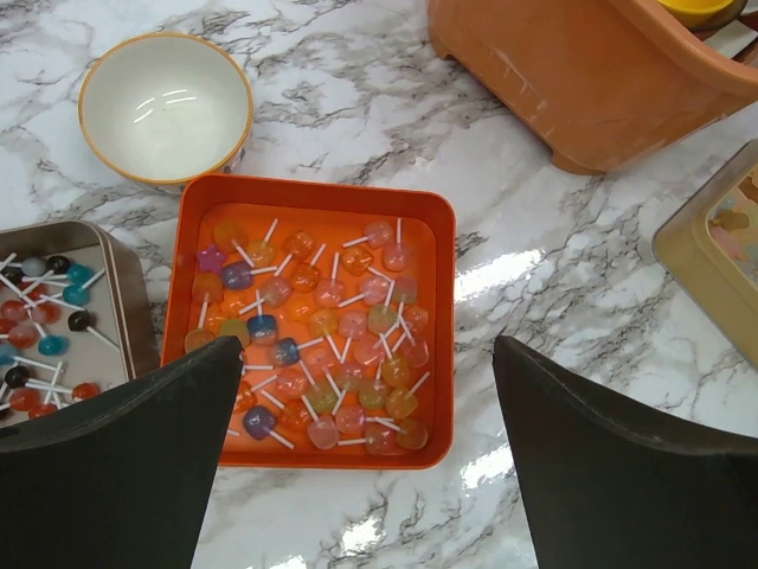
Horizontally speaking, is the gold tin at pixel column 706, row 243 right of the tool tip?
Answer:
Yes.
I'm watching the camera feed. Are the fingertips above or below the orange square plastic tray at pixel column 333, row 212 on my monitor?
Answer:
Below.
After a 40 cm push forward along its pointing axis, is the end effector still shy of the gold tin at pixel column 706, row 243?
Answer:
No.
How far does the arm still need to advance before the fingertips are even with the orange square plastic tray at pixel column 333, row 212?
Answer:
199 mm.
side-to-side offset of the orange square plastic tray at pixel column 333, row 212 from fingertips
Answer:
32 mm left.
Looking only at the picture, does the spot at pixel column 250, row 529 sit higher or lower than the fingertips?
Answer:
Lower.
